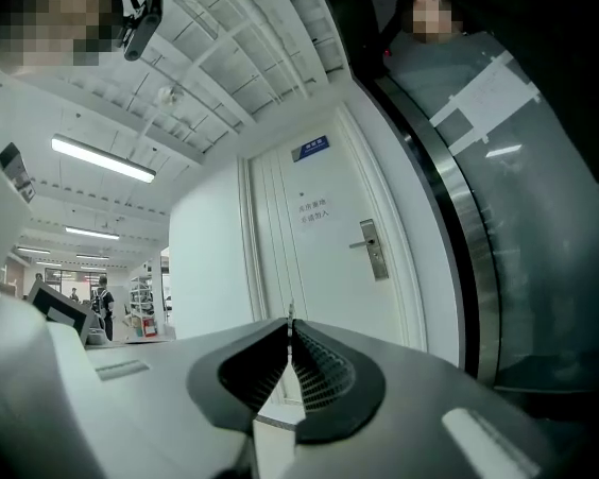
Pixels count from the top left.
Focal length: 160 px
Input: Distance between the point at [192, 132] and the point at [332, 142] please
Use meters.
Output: roughly 1.58m
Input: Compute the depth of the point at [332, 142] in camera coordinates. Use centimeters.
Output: Approximately 100cm.
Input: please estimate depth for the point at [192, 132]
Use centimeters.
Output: Close to 141cm.
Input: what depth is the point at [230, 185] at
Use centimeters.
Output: The depth is 135cm.
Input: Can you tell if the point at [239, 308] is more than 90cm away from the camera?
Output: yes
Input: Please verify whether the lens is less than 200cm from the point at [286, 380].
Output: yes
